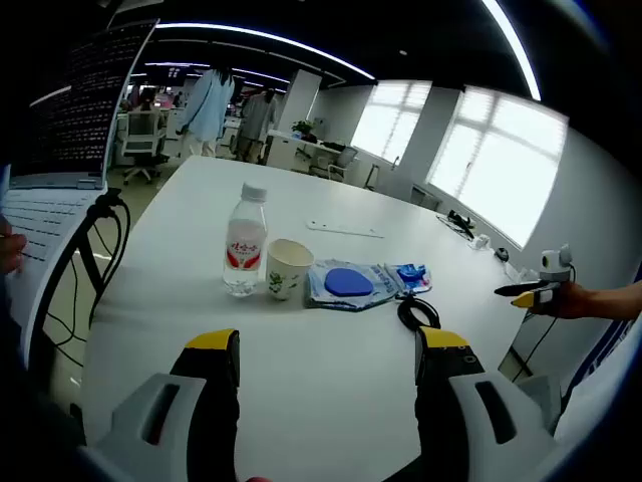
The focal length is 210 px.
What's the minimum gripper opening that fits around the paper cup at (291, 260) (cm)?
6.2cm
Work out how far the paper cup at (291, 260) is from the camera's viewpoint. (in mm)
316mm
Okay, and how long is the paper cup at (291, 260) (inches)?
3.5in
